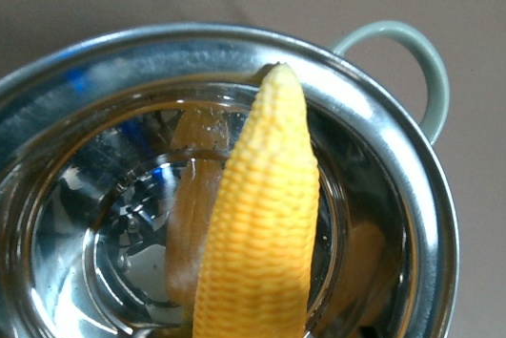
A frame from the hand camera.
(1) how far do my fingers have to go to hit the corn @ <253, 284>, each way
Options: 0.1 cm to the left, 2.8 cm up, 1.3 cm back | 0.1 cm to the left, 2.8 cm down, 1.3 cm back
Solution: 0.1 cm to the left, 2.8 cm up, 1.3 cm back
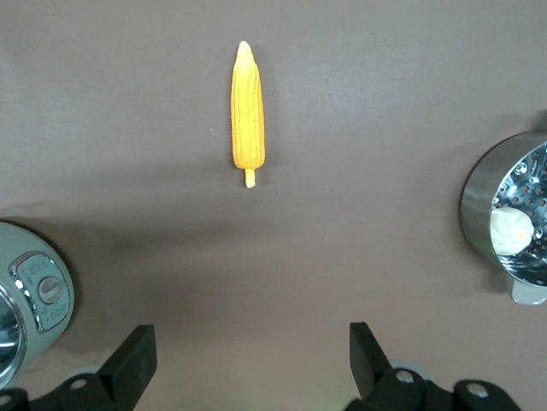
(2) how far do my fingers have to go to hit the corn @ <248, 109>, each way
Options: 2.5 cm to the right, 16.1 cm down, 32.4 cm forward | 2.5 cm to the right, 16.1 cm up, 32.4 cm forward | 2.5 cm to the left, 16.1 cm up, 32.4 cm forward | 2.5 cm to the left, 16.1 cm down, 32.4 cm forward
Solution: 2.5 cm to the left, 16.1 cm up, 32.4 cm forward
